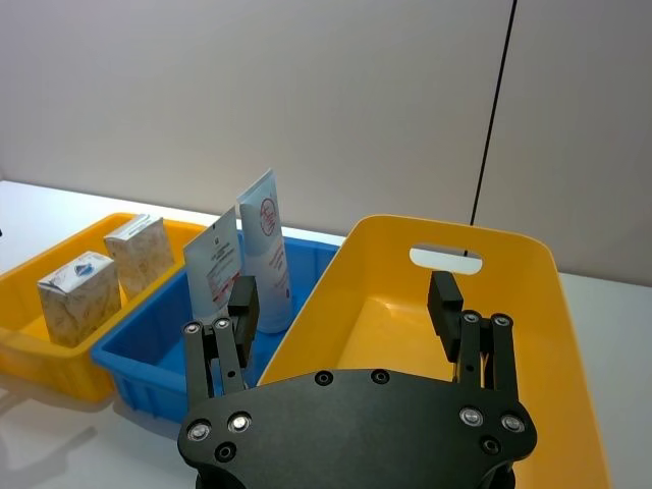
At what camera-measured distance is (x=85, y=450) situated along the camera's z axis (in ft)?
1.132

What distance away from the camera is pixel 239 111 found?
60.8 cm

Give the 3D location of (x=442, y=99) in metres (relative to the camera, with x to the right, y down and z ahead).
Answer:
(0.146, -0.182, 0.506)

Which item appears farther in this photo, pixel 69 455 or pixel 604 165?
pixel 604 165

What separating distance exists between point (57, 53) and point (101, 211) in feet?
0.885

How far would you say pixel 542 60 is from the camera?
1.482 feet

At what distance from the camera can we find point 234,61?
1.853ft

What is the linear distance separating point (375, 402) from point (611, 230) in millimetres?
556

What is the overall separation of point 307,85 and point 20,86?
55.6 cm

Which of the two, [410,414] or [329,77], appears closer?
[410,414]

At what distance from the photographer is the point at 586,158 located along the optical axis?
0.493 metres

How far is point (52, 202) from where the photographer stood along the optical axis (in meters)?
0.768

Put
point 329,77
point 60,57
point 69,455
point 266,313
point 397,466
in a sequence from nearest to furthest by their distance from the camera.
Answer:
point 397,466 → point 69,455 → point 266,313 → point 329,77 → point 60,57

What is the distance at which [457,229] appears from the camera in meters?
0.412

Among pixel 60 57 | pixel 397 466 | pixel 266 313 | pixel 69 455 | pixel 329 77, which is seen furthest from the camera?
pixel 60 57

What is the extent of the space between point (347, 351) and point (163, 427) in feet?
0.635

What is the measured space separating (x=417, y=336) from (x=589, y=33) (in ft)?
1.241

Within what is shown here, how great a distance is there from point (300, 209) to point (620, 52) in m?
0.464

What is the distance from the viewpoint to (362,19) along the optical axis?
0.482m

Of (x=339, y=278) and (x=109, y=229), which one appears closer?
(x=339, y=278)

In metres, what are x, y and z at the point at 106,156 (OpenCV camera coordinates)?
(-0.414, -0.162, 0.743)

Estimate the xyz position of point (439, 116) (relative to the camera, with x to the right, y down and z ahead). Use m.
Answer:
(0.146, -0.165, 0.522)

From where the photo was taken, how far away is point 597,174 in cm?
49.8
